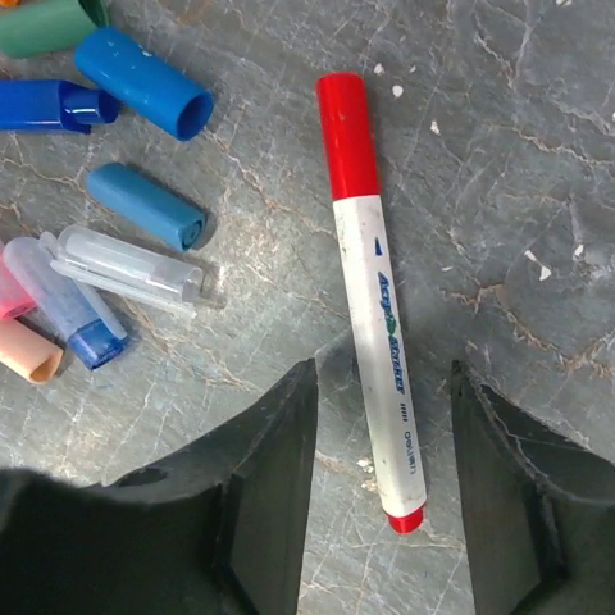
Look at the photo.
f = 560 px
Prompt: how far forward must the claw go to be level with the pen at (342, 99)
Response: About 0.044m

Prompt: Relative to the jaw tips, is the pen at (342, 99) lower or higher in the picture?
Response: Higher

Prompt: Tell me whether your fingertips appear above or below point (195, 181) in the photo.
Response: Below

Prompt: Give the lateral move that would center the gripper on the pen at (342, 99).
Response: Left: 0.010m

